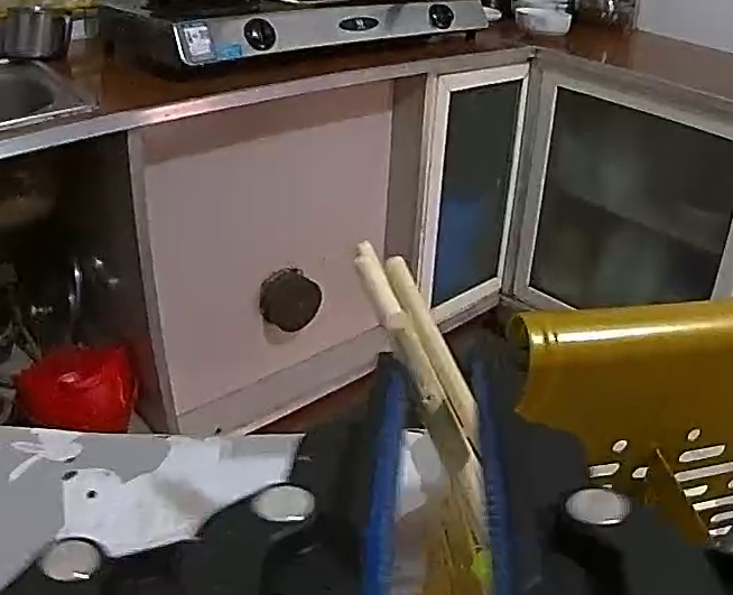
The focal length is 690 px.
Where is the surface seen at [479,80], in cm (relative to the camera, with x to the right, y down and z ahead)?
(22.2, -43.1, 131.7)

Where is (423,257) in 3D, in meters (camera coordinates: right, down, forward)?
(0.117, -0.084, 1.436)

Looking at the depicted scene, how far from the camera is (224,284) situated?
1172 millimetres

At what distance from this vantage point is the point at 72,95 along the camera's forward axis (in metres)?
0.910

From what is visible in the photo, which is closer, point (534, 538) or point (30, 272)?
point (534, 538)

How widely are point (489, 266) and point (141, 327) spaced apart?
2.840ft

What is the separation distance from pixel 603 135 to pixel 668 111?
0.590 ft

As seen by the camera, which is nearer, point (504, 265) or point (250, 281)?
point (250, 281)

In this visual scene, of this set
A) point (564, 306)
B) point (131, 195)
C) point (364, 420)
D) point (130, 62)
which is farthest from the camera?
point (564, 306)

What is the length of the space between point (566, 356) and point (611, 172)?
51.76 inches

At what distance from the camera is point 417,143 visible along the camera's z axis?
50.90 inches

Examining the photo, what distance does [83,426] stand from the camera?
109.9cm

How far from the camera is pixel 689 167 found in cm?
123.2

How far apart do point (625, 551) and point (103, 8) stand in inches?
51.07

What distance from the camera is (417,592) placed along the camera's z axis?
0.288 metres

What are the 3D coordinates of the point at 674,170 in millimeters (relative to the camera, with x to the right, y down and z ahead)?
(610, -243, 1265)

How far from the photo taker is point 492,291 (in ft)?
5.510

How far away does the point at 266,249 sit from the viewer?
1.205 metres

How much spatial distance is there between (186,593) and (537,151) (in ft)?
4.914

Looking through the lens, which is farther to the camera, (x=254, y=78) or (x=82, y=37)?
(x=82, y=37)

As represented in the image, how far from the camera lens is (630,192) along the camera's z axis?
4.502 feet

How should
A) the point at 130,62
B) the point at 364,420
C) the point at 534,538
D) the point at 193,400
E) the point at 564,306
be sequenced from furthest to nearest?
the point at 564,306, the point at 193,400, the point at 130,62, the point at 364,420, the point at 534,538

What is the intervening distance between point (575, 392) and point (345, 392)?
4.068 feet
